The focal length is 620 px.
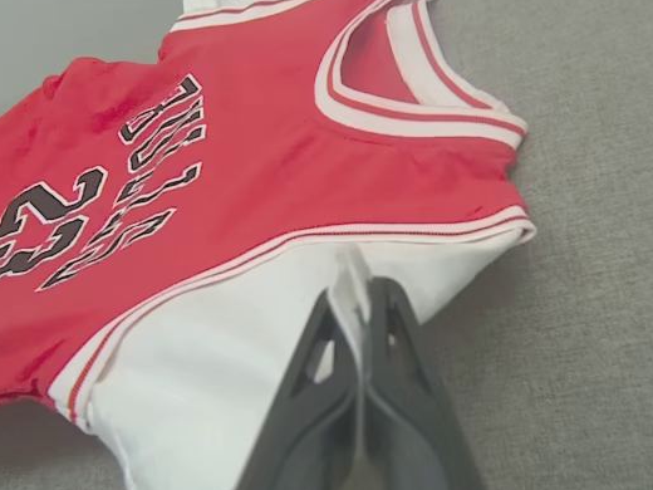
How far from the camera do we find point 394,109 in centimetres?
26.3

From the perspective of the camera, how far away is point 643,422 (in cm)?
17.1

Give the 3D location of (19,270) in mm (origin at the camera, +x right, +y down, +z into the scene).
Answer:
(-156, 13, 321)

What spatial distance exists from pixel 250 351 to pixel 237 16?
30.2cm

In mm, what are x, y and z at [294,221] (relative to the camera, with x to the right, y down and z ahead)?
(-12, -9, 232)

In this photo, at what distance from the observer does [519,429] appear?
0.184 metres

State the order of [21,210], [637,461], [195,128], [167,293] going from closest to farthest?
1. [637,461]
2. [167,293]
3. [195,128]
4. [21,210]

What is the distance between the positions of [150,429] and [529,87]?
0.670ft

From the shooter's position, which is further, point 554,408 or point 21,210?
point 21,210

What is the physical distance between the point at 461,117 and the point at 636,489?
14.8cm

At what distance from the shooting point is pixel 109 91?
0.408m

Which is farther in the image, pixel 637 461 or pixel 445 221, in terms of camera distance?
pixel 445 221

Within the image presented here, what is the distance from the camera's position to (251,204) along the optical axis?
257 millimetres

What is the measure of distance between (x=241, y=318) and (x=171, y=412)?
0.030 meters

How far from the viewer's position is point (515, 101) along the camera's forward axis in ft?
0.866

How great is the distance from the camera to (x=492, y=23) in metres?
0.307

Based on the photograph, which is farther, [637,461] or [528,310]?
[528,310]

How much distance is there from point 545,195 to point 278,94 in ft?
0.492

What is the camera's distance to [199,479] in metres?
0.146

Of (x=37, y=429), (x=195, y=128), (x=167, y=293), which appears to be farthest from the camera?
(x=195, y=128)

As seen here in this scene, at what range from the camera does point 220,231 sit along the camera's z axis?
0.248m

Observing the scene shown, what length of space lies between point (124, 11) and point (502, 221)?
30.60 inches

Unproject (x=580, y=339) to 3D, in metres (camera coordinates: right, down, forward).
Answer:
(0.079, 0.030, 0.191)
